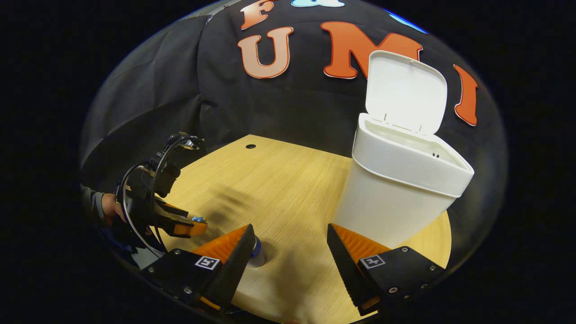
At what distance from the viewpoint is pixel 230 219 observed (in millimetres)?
318

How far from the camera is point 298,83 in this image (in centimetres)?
47.6

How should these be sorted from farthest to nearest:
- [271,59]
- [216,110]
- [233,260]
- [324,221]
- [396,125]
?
[216,110], [271,59], [324,221], [396,125], [233,260]

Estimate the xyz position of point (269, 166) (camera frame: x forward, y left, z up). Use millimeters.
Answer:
(518, 70, -3)

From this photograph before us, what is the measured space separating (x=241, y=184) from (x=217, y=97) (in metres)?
0.56

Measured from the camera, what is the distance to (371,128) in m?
0.26

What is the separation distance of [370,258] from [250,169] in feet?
1.58

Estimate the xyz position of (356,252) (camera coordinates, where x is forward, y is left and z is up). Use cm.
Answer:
(8.1, -5.1, -7.4)

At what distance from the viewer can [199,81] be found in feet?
1.61

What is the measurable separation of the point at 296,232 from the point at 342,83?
0.54 m

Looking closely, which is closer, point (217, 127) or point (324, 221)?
point (324, 221)

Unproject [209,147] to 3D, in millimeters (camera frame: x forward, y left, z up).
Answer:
(765, 475, 124)

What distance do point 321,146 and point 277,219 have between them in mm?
421

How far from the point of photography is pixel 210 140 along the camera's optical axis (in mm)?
746

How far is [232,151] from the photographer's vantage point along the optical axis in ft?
2.02

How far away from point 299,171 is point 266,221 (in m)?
0.24

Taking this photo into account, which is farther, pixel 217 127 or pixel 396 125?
pixel 217 127

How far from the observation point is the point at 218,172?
1.580ft

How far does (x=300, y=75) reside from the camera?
44.7 cm

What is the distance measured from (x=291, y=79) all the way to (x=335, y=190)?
494 mm

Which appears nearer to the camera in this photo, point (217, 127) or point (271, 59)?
point (271, 59)

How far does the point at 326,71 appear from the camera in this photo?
0.39 metres

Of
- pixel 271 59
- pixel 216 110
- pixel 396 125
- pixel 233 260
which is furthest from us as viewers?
pixel 216 110
